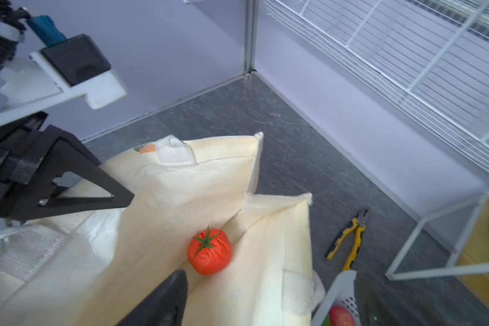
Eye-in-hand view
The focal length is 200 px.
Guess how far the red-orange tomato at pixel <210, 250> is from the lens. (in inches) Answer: 13.4 inches.
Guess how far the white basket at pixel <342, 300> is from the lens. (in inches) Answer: 15.1 inches.
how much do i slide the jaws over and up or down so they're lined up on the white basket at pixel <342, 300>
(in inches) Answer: Right by 5.6 inches / down by 11.7 inches.
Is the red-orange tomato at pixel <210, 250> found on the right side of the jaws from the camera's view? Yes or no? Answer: No.
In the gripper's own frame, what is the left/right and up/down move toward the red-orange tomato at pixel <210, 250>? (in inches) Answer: Left by 4.0 inches / down by 7.2 inches.
